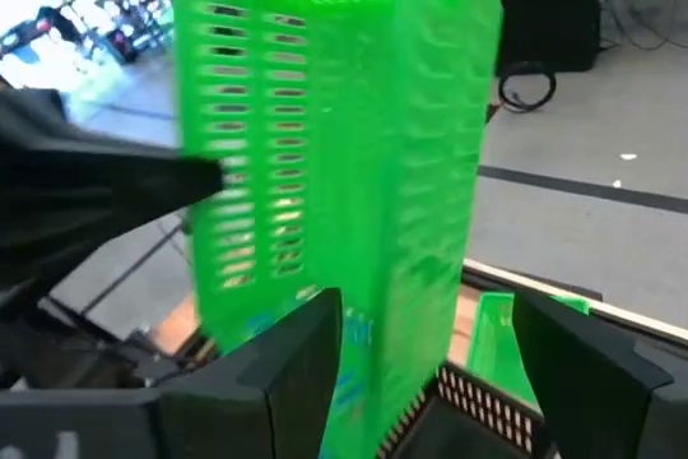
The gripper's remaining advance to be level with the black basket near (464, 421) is 14.9 centimeters.
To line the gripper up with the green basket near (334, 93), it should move 4.1 centimeters left and 4.9 centimeters up.
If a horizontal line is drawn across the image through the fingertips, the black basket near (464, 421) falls below it.
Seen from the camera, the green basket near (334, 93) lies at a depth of 19.7 centimeters.
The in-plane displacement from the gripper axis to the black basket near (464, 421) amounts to 4.1 centimeters right and 19.1 centimeters down.
